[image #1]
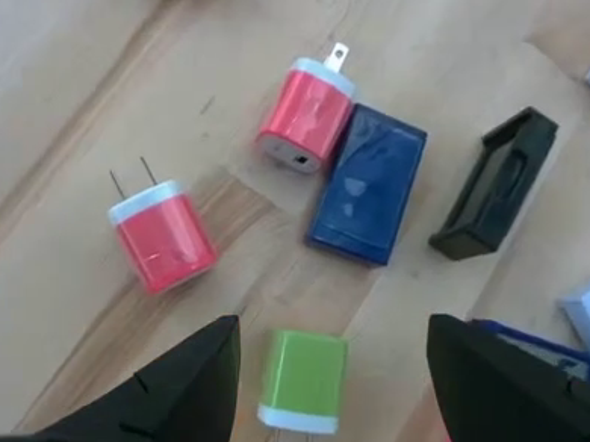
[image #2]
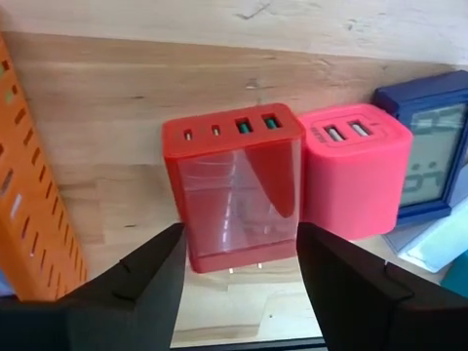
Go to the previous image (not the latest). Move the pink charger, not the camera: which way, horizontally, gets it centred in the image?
Right
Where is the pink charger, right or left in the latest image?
Right
